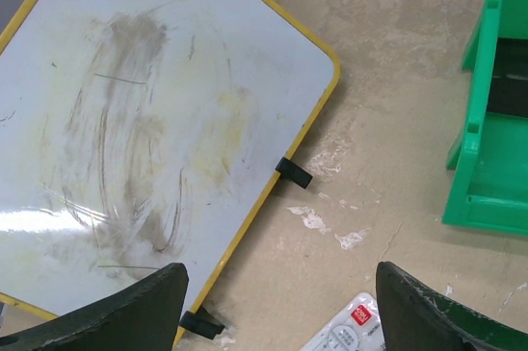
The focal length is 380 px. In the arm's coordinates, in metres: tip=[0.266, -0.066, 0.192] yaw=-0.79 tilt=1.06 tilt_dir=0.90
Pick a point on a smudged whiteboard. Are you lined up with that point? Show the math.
Smudged whiteboard: pixel (151, 96)
Spot straight below the gripper: (332, 282)
Gap right in the picture ≈ -0.120 m
Gap up in the picture ≈ 0.135 m
Picture right, in the arm's axes = (cos(yaw), sin(yaw)) = (cos(-0.79), sin(-0.79)) = (0.704, -0.710)
Picture up, in the arm's axes = (-sin(yaw), cos(yaw)) = (0.710, 0.704)
Move = gap right · picture right + gap up · picture up = -0.120 · (0.704, -0.710) + 0.135 · (0.710, 0.704) = (0.011, 0.180) m
New position = tip + move = (0.266, -0.066) + (0.011, 0.180) = (0.277, 0.114) m
Distance to move = √(0.011² + 0.180²) = 0.180 m
Lined up (within 0.02 m)? 0.180 ≥ 0.02, so no
